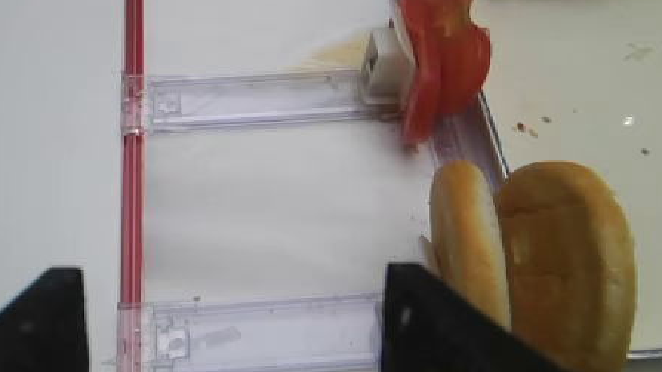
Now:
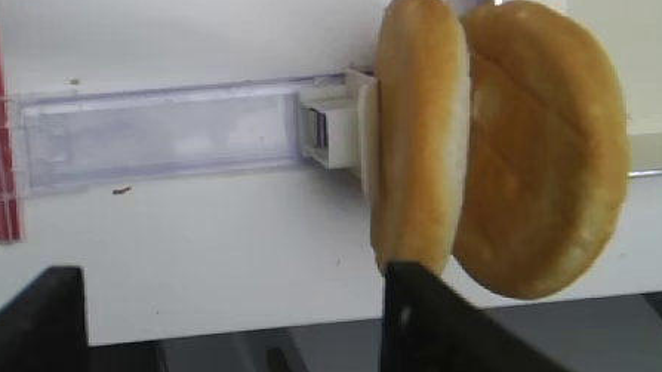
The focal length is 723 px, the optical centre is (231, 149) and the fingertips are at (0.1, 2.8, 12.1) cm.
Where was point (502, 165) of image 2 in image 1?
[545, 276]
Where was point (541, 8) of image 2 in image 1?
[538, 164]
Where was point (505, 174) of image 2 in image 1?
[549, 279]
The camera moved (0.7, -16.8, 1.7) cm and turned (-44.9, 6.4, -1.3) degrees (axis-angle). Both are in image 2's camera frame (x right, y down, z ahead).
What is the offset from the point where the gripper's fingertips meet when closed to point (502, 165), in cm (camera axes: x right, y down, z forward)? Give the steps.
In image 1: (545, 276)
Lens distortion: small
Corrected for the turn = (545, 276) rotated by (44.9, -6.4, 1.3) degrees = (503, -340)
Shift in y = -340 − 165 = -505 px
Pixels from centre = -340 − 149 = -489 px
Depth = (focal length × move down − pixels from centre × move ahead) / shift = (723 × (-16.8) − (-489) × 1.7) / (-505) = (-12146.4 − (-831.3)) / (-505) = -11315.1 / (-505) = 22.4 cm
Right of the camera = (x − centre x) × depth / focal length = (502 − 231) × 22.4 / 723 = 8.4 cm
Down from the camera = (y − centre y) × depth / focal length = (165 − 149) × 22.4 / 723 = 0.5 cm
Offset = (right, down, depth) − fingertips = (8.4, 0.5, 22.4) − (0.1, 2.8, 12.1) = (8.3, -2.3, 10.3) cm
Between the fingers? no
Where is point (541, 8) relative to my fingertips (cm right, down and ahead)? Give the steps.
In image 1: (538, 164)
Lens distortion: small
Corrected for the turn = (538, 164) rotated by (44.9, -6.4, 1.3) degrees = (542, -514)
Shift in y = -514 − 8 = -522 px
Pixels from centre = -514 − 149 = -663 px
Depth = (focal length × move down − pixels from centre × move ahead) / shift = (723 × (-16.8) − (-663) × 1.7) / (-522) = (-12146.4 − (-1127.1)) / (-522) = -11019.3 / (-522) = 21.1 cm
Right of the camera = (x − centre x) × depth / focal length = (541 − 231) × 21.1 / 723 = 9.0 cm
Down from the camera = (y − centre y) × depth / focal length = (8 − 149) × 21.1 / 723 = -4.1 cm
Offset = (right, down, depth) − fingertips = (9.0, -4.1, 21.1) − (0.1, 2.8, 12.1) = (8.9, -6.9, 9.0) cm
Between the fingers? no
